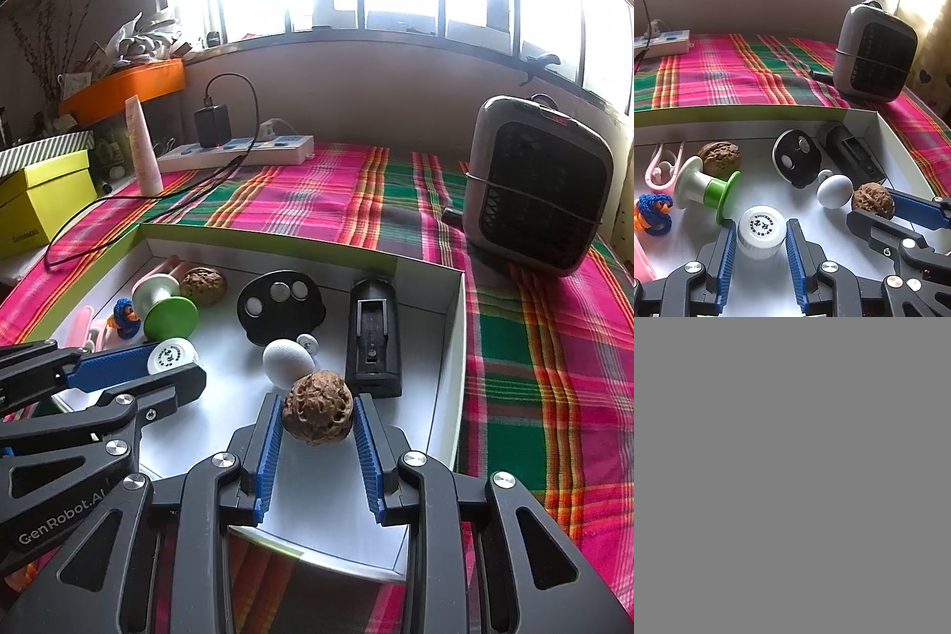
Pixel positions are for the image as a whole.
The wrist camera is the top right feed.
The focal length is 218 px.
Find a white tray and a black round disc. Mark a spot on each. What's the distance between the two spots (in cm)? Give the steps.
White tray: pixel (894, 139), depth ~ 16.4 cm
Black round disc: pixel (798, 158), depth ~ 14.9 cm
Gap across the image ~ 9.5 cm
Depth gap = 16.4 - 14.9 = 1.5 cm
Straight-line distance = sqrt(gap across the image**2 + depth gap**2) = sqrt(9.5**2 + 1.5**2) = 9.6 cm
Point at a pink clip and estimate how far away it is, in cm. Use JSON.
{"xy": [663, 165], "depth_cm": 13.5}
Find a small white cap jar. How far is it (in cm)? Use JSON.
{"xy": [761, 232], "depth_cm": 11.0}
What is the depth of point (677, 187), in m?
0.112
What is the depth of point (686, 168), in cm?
11.5
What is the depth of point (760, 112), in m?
0.164
